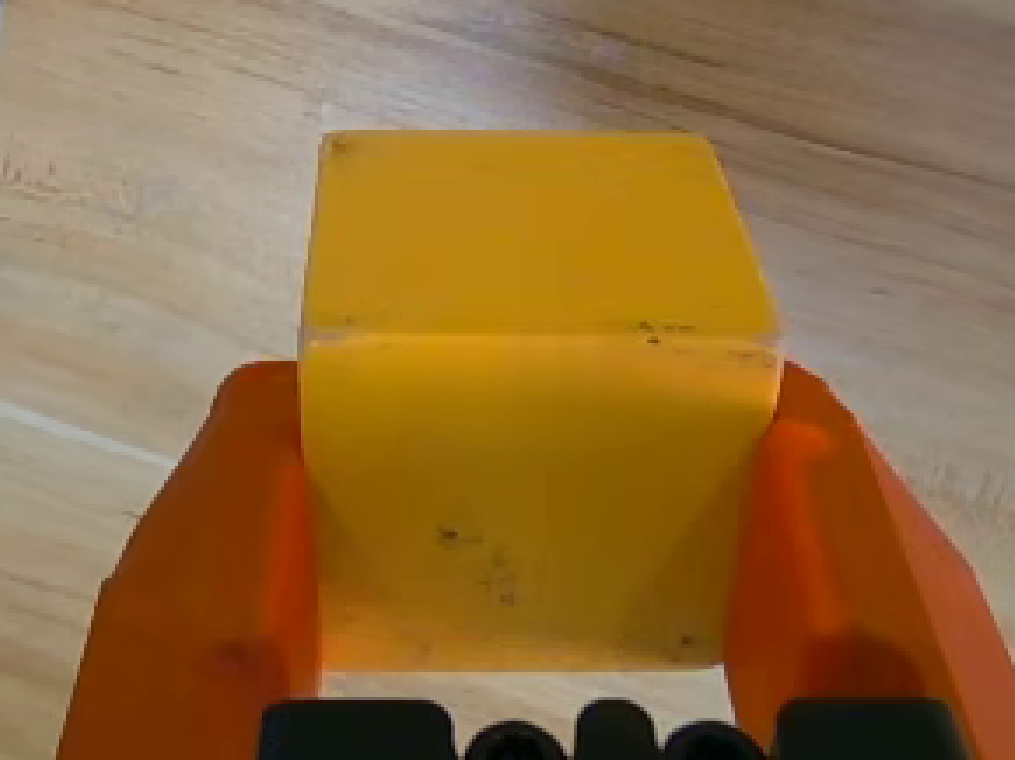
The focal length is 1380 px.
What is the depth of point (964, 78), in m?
0.217
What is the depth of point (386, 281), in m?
0.123
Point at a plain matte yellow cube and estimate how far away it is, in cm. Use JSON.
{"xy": [540, 316], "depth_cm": 11.8}
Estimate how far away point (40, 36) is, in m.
0.244
